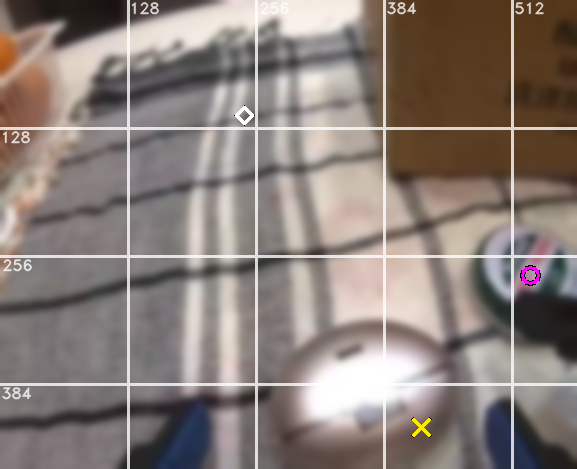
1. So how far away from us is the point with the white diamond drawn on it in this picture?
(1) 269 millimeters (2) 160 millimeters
1
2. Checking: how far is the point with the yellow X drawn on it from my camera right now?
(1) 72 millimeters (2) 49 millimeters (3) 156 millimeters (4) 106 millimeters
4
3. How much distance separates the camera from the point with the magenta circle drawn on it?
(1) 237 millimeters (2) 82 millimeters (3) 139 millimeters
3
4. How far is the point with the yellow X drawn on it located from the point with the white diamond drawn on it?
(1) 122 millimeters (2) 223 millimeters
2
